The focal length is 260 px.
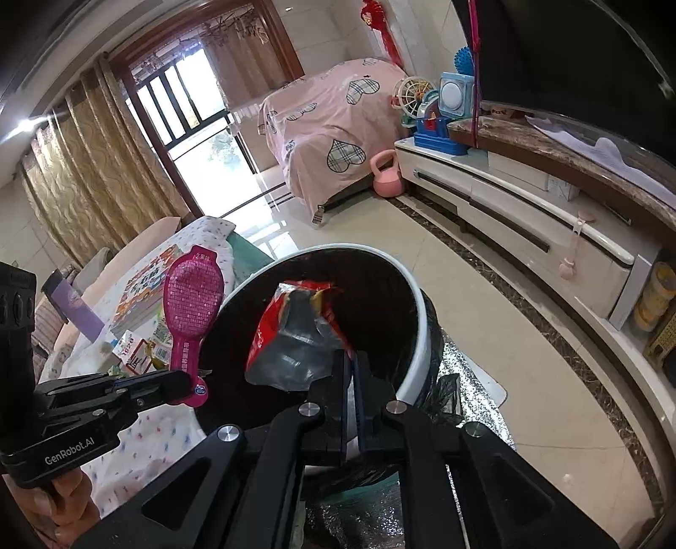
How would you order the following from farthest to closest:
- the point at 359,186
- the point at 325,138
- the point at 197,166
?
the point at 197,166 > the point at 359,186 > the point at 325,138

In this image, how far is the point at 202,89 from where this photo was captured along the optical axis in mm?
2302

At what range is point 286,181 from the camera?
145.0 centimetres

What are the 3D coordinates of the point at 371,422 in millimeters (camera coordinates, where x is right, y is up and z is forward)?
(9, -42, 74)

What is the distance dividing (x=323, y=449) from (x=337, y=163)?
136.6 cm

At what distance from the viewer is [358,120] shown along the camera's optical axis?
3.680 ft

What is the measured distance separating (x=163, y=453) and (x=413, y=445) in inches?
9.55

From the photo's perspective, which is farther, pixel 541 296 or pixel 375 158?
pixel 375 158

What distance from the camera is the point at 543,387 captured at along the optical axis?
0.476 metres

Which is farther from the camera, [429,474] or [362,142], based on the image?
[362,142]

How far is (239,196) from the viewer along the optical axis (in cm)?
268.4

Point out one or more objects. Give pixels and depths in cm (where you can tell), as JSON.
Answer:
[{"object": "pink kettlebell", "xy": [387, 175], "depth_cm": 128.5}, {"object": "TV stand", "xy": [528, 203], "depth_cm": 54.4}, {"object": "red snack bag", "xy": [296, 334]}]

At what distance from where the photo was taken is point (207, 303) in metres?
0.152

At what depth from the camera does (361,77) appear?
106.4 cm

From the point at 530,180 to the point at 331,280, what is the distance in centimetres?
67.5

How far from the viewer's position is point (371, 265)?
21.8 cm

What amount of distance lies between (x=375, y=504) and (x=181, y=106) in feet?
13.649

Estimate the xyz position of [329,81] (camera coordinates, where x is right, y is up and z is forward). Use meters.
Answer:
(-0.093, 1.352, 1.281)
